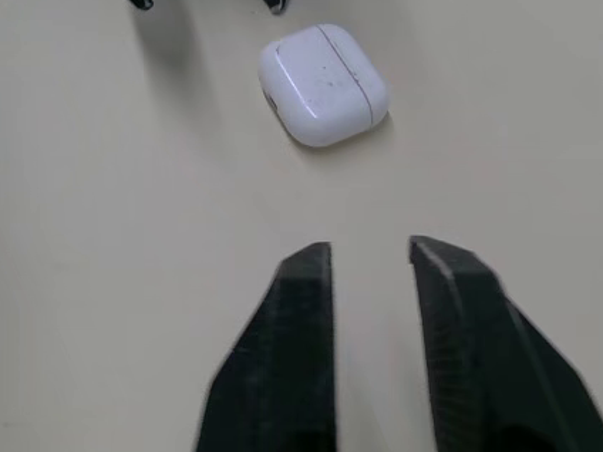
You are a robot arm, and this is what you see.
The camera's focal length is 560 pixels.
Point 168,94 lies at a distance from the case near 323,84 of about 2.6 in.
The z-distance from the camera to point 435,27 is 10.0 in.
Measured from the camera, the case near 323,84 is 8.4 in away.
